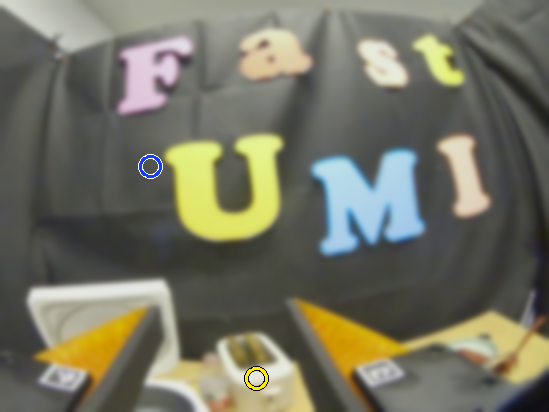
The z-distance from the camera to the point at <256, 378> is 464 mm.
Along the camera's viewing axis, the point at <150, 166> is 804 mm out.
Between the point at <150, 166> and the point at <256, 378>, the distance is 746 mm.
